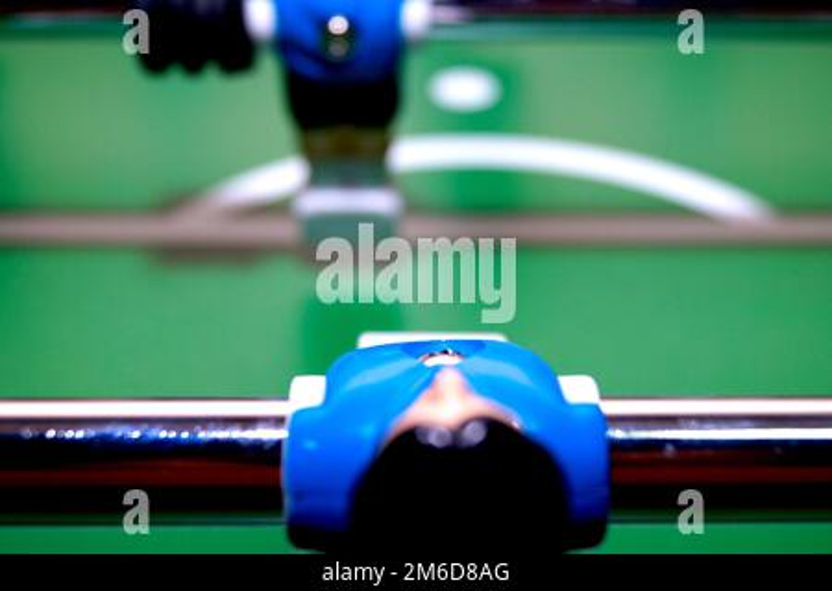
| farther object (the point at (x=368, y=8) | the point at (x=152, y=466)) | the point at (x=368, y=8) |
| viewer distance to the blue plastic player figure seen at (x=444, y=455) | 14.0cm |
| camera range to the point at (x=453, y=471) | 14.0cm |
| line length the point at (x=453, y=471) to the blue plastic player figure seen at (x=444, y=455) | 0.2cm |
